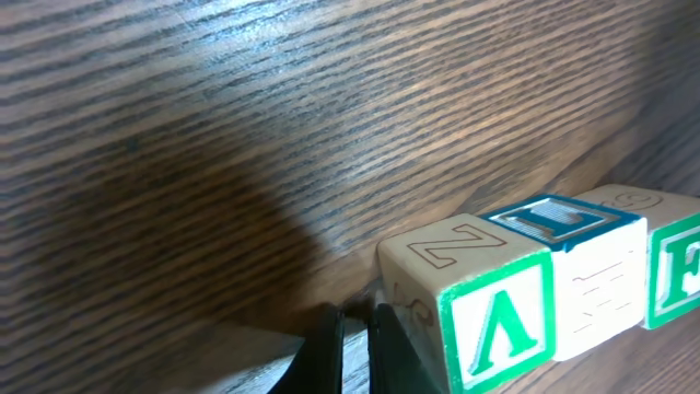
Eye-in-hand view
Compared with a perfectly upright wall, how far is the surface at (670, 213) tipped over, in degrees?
3
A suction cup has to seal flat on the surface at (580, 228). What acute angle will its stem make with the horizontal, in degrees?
0
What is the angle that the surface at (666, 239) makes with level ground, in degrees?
5
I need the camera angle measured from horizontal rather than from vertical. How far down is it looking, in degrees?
68
